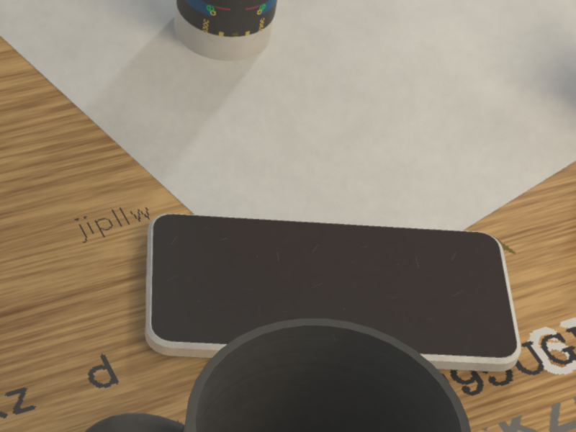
The range from the camera to the phone near (332, 279) is 27 inches.
Comparing how far the point at (440, 316) and the point at (237, 69) are from the camera, the farther is the point at (237, 69).
The z-distance from the camera to the point at (126, 116) is 30 inches.
Relative to the camera, the point at (231, 223) sits at a depth of 28 inches.
